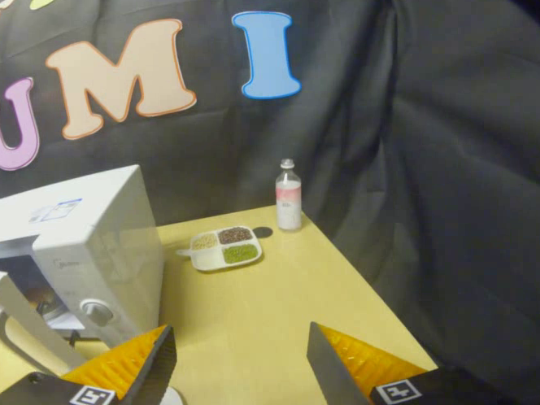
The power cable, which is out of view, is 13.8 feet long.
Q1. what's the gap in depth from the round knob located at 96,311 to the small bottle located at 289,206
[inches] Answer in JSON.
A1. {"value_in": 13.6}

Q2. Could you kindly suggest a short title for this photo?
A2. Gripper at a Kitchen-Style Tabletop

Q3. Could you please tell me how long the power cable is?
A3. The power cable is 13.8 feet long.

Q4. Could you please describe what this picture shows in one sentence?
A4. A robot gripper with orange pads faces a light wooden table holding a white microwave, a divided tray of small grains or beans and a bottle, with a dark cloth and colourful letters behind.

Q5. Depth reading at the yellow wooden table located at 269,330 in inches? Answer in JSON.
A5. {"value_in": 13.8}

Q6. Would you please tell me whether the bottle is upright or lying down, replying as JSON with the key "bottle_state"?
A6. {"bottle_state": "upright"}

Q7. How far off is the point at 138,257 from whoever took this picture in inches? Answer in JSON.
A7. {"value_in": 14.0}

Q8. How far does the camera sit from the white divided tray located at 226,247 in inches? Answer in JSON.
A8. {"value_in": 22.0}

